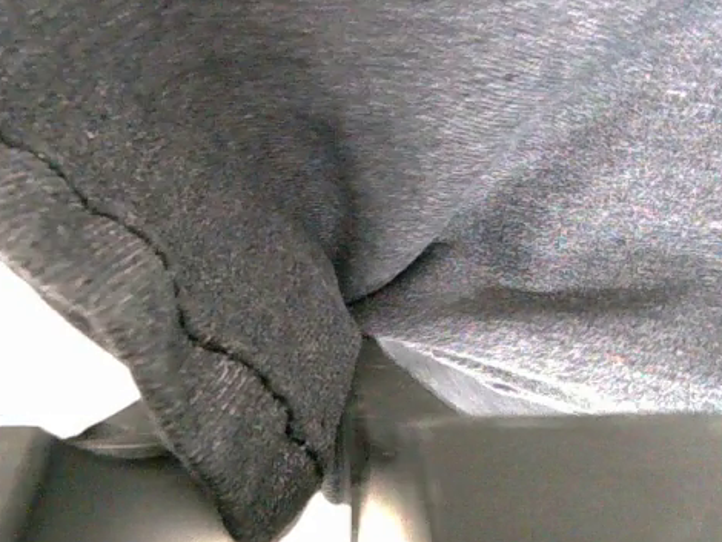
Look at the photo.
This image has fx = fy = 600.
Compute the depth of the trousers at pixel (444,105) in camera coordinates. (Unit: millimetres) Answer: 108 millimetres
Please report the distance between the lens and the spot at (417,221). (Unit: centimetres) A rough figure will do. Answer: 12 centimetres
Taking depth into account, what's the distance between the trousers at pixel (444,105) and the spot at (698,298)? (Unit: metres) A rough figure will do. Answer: 0.07 metres
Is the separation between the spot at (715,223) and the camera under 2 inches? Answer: no
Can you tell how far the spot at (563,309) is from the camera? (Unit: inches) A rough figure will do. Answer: 5 inches
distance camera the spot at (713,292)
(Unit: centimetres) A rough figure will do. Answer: 13 centimetres
